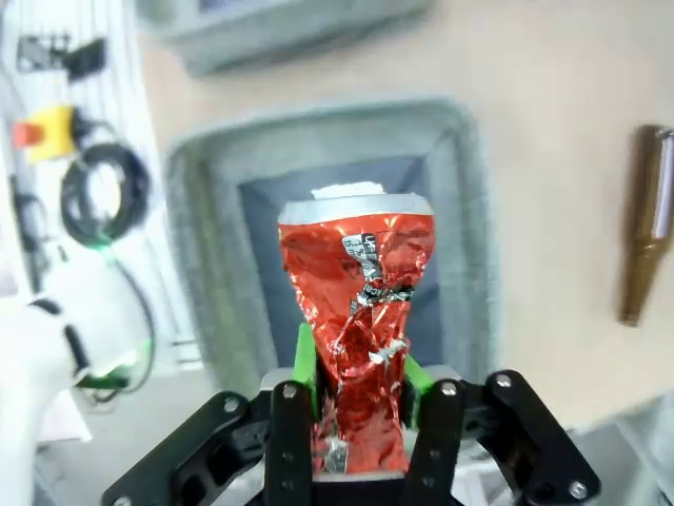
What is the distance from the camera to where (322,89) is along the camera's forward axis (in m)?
0.303

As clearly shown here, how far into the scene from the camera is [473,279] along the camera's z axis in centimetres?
30.6

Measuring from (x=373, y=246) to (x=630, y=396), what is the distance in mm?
450

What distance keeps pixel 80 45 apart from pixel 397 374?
0.642m

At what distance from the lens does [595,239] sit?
311 millimetres

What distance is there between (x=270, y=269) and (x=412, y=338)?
0.144 meters

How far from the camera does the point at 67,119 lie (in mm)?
425

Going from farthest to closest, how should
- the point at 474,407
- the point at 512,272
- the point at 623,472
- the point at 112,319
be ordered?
1. the point at 623,472
2. the point at 112,319
3. the point at 512,272
4. the point at 474,407

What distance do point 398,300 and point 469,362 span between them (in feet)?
0.835

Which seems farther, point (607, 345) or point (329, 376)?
point (607, 345)

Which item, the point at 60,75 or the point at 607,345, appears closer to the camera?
the point at 607,345

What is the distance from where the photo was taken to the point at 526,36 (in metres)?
0.274

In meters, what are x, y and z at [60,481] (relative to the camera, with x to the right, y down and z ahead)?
(-1.607, 1.281, 1.526)

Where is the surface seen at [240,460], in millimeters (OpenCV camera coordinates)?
(-30, 61, 104)

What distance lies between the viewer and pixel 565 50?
0.891 feet

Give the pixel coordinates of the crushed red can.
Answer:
(358,307)

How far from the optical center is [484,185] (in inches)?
9.18

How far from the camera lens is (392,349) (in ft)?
0.384
